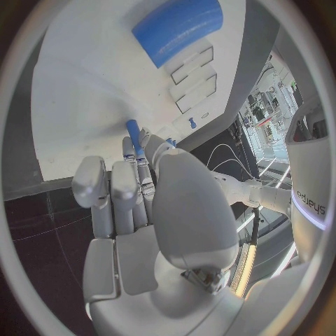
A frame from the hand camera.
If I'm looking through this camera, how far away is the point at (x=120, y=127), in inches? 5.4
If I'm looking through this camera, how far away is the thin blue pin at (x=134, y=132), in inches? 4.8
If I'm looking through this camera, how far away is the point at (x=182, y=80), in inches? 3.8
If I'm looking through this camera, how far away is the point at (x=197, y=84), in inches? 4.1
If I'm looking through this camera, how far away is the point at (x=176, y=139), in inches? 11.9
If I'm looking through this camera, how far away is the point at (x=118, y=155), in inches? 8.4
